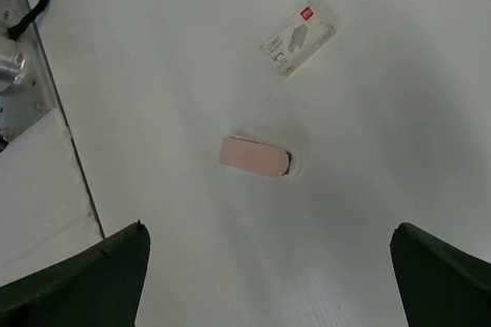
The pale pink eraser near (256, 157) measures 0.023 m across.
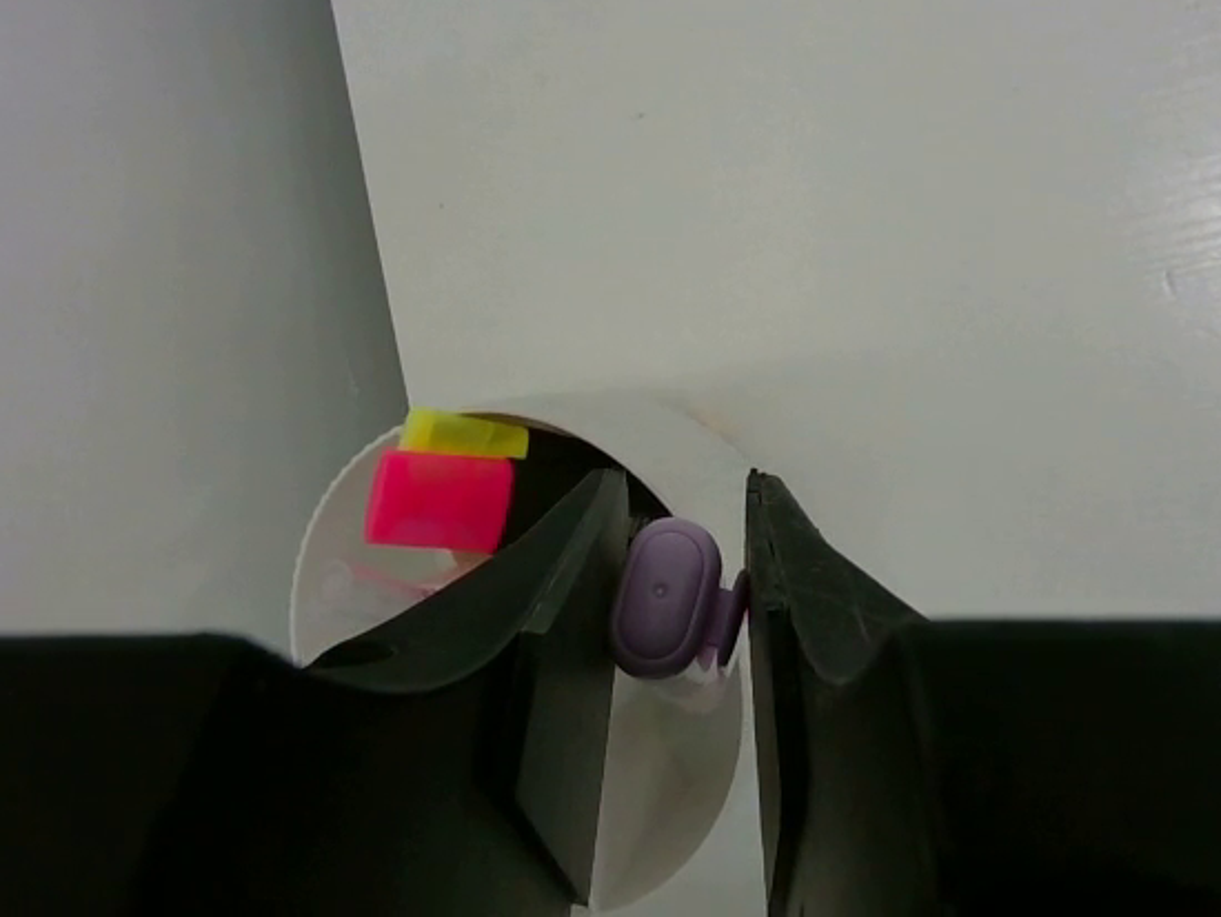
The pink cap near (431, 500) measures 0.023 m across.
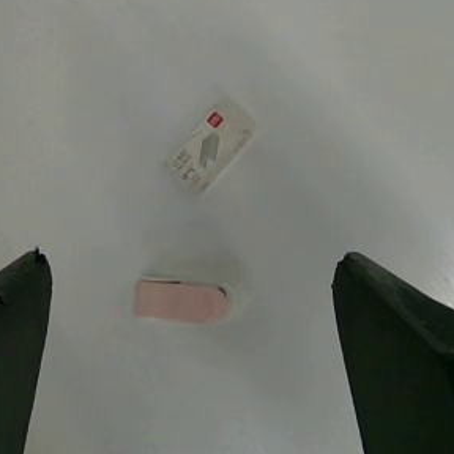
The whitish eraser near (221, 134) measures 0.031 m across.
